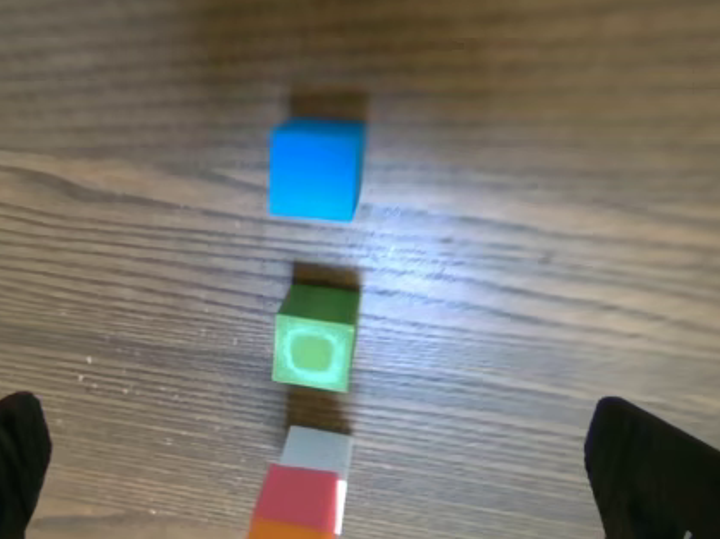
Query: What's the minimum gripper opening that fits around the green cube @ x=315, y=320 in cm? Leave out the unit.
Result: 2.6
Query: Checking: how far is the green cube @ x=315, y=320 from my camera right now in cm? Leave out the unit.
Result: 18.7
